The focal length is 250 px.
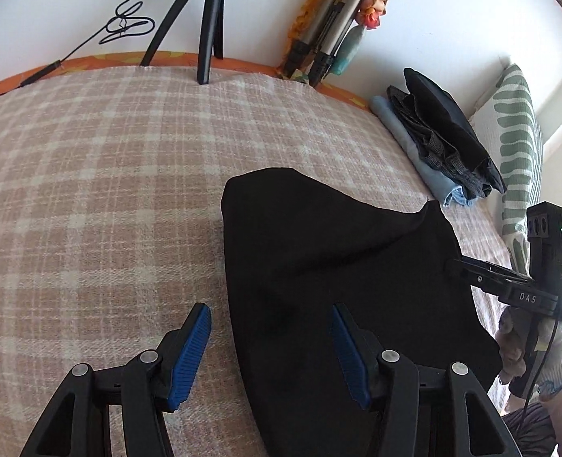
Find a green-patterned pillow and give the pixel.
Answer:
[518,144]

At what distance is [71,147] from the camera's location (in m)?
0.141

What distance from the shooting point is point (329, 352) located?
0.124m

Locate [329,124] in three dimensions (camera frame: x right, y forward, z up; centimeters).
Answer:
(6.4, 30.6, 13.6)

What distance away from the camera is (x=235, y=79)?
0.272 metres

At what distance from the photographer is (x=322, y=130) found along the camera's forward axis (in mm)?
287

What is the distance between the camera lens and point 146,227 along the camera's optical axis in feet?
0.447

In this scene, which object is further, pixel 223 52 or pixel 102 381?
pixel 223 52

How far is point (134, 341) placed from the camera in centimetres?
10.1

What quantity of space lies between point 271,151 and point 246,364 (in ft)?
0.583

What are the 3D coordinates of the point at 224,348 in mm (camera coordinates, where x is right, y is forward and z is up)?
(-29, 118, -62)

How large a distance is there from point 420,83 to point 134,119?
454 millimetres

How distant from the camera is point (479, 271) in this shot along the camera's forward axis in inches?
6.64

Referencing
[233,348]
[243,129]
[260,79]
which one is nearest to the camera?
[233,348]

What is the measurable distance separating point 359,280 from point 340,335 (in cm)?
7.0

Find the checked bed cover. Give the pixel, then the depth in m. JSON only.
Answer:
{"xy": [92, 197], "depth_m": 0.130}

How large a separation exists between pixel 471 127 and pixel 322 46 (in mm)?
365

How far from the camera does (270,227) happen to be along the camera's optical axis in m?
0.124

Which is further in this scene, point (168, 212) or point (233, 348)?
point (168, 212)
